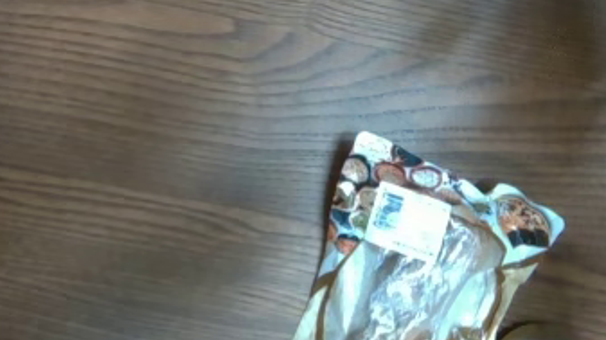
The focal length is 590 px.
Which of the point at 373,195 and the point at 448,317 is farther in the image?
the point at 448,317

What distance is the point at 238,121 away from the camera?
390 mm

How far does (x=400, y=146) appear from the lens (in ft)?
1.253

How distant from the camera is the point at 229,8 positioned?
1.272 ft

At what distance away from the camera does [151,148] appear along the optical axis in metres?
0.386

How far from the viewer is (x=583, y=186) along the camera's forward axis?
1.347ft

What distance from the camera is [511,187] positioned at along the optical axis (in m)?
0.381

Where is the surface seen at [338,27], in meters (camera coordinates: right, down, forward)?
(0.024, -0.095, 0.394)

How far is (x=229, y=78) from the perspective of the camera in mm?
389

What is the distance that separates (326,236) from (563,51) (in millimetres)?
209

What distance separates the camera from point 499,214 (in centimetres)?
38.2

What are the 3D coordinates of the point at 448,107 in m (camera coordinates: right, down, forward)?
(0.100, -0.043, 0.401)

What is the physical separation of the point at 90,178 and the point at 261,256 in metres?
0.124

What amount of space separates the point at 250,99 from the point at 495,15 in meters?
0.177

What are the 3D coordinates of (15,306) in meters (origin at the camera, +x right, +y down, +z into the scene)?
(-0.190, 0.090, 0.382)

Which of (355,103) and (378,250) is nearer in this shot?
(378,250)

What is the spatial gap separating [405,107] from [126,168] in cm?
19.1

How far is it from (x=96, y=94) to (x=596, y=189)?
1.146ft

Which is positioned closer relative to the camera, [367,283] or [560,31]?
[367,283]

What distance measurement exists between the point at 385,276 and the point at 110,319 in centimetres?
18.4

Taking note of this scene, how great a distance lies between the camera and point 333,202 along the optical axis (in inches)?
14.75
